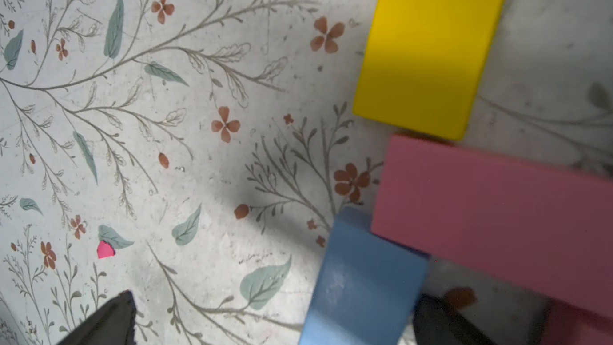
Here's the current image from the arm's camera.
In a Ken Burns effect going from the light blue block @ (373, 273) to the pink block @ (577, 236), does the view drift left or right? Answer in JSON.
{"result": "right"}
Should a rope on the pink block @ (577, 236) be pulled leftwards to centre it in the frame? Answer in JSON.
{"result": "yes"}
